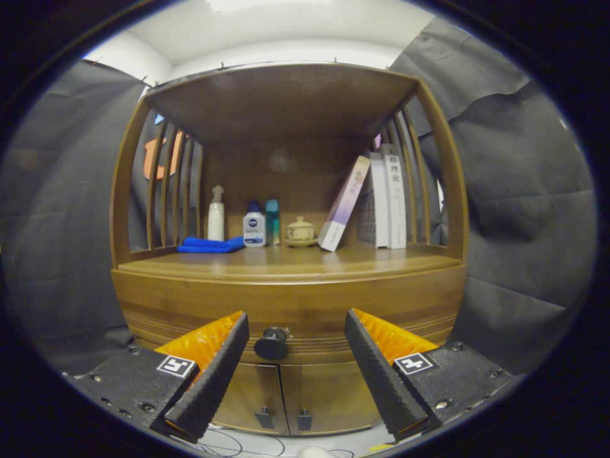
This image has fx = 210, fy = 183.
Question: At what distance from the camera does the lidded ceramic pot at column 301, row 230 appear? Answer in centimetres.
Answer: 49.8 cm

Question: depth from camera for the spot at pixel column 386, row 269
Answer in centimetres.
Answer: 23.8 cm

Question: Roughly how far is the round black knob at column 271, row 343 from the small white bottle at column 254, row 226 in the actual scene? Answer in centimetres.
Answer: 39.5 cm

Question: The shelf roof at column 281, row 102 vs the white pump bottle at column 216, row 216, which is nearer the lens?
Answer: the shelf roof

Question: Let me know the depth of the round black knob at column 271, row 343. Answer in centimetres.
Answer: 18.1 cm

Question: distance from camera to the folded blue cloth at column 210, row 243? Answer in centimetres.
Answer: 42.9 cm

